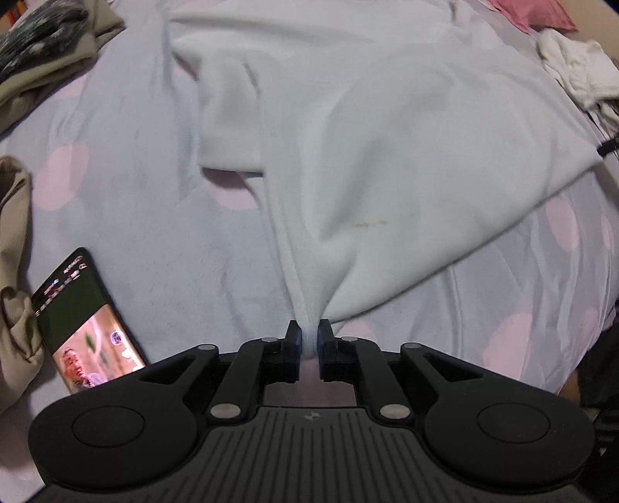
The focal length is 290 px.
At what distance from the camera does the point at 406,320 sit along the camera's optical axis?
7.13 inches

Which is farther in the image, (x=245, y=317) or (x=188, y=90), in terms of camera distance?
(x=188, y=90)

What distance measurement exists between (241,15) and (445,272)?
30.4 centimetres

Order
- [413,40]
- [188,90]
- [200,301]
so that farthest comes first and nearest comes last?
[413,40] > [188,90] > [200,301]

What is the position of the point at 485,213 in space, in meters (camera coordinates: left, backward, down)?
(-0.133, -0.189, -0.035)

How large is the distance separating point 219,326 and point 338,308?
0.238ft

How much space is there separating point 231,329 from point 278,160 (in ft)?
0.359

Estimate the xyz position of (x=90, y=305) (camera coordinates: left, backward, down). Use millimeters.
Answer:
(144, -148, 31)

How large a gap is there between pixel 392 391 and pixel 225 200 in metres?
0.161

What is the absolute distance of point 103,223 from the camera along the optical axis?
0.558 feet

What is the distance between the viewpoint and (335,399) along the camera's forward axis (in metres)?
0.160

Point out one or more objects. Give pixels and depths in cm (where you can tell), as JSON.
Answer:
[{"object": "phone", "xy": [83, 321], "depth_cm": 14.4}, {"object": "white shirt", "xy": [387, 155], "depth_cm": 19.0}, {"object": "dark patterned garment", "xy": [35, 43]}, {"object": "grey bedsheet", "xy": [135, 194], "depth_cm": 17.9}]

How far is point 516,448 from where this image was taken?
39mm

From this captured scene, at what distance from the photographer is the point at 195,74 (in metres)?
0.212

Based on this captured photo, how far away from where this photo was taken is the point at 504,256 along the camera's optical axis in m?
0.206

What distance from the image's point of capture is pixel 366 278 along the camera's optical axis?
0.173m

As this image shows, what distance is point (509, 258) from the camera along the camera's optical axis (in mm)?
207

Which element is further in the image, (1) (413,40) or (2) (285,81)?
(1) (413,40)
